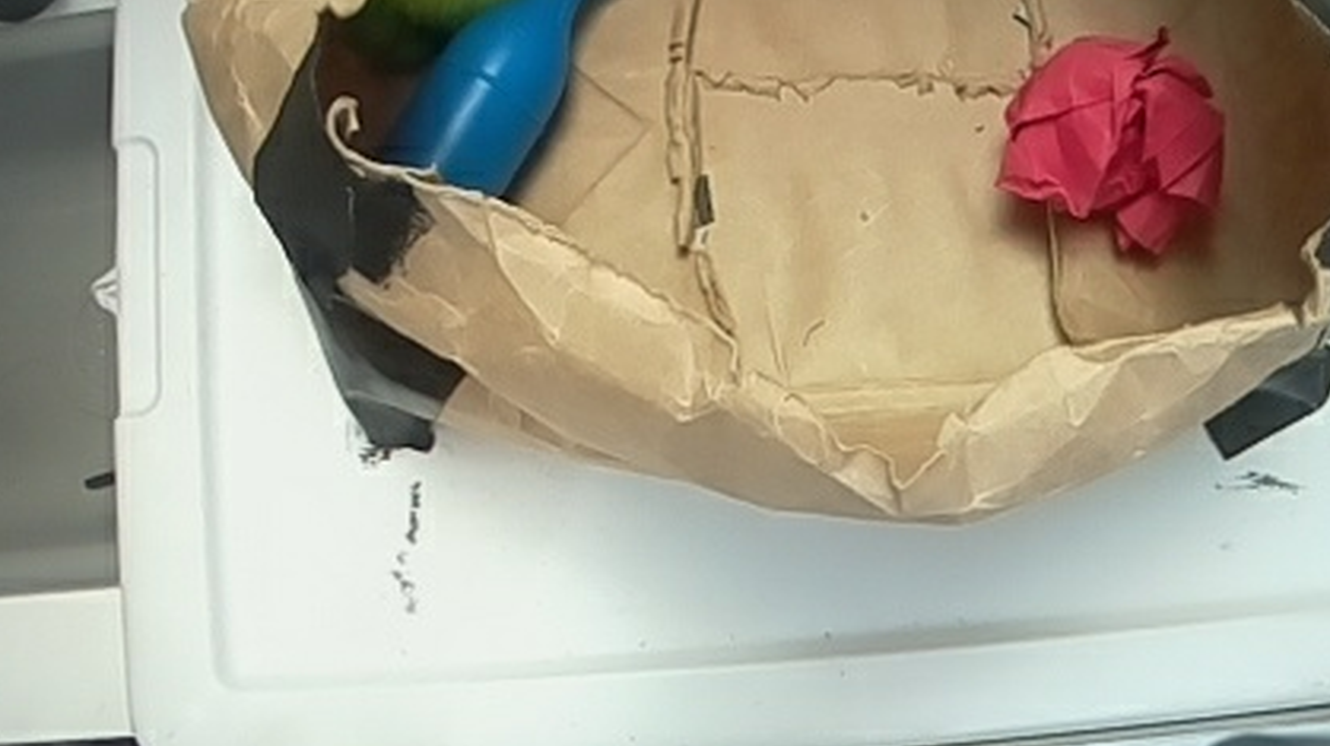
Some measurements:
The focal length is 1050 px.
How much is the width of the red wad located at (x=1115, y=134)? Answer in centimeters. 5.5 cm
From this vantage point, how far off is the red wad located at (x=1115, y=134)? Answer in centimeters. 24.8 cm
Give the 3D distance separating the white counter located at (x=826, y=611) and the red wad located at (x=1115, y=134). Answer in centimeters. 14.2 cm
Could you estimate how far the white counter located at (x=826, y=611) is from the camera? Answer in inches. 11.3 in
